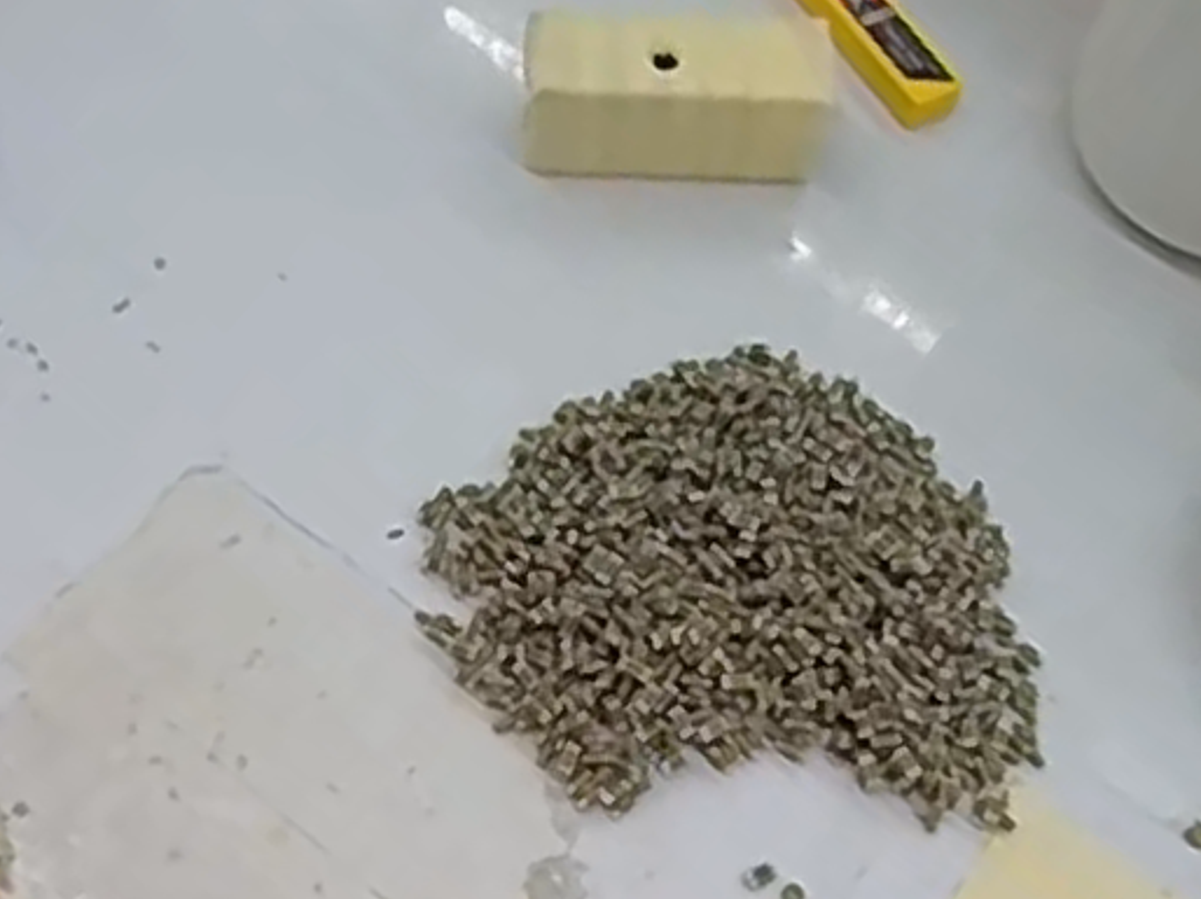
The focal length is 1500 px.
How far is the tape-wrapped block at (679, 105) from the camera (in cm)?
32.7
